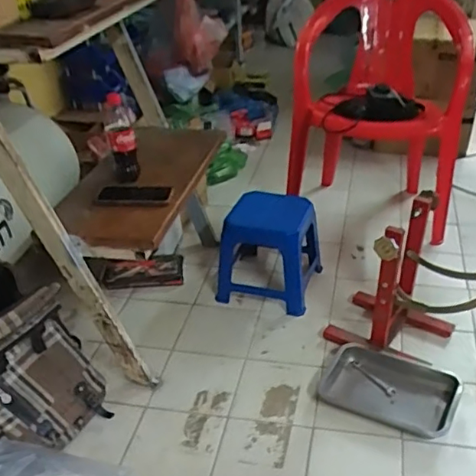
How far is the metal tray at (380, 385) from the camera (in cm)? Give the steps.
Opposite edges: (322, 366), (455, 413)
Actual size ≈ 33.8 cm
Apparent size = √((455 − 322)² + (413 − 366)²) = 141 px
Focal length ≈ 550 px
Depth = focal length × actual size ÷ apparent size = 550 × 33.8 ÷ 141 = 131.8 cm
